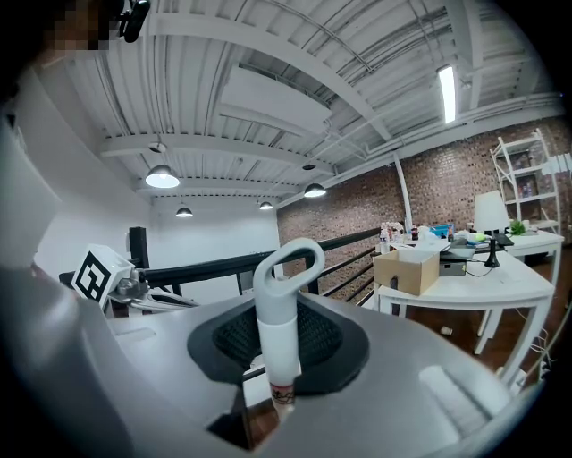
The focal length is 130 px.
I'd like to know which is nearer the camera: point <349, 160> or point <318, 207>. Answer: point <349, 160>
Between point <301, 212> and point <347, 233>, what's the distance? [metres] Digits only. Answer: 2.21
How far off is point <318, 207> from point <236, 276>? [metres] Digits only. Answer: 4.47
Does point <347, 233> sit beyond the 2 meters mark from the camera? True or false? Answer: true
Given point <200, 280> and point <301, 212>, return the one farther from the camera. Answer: point <301, 212>
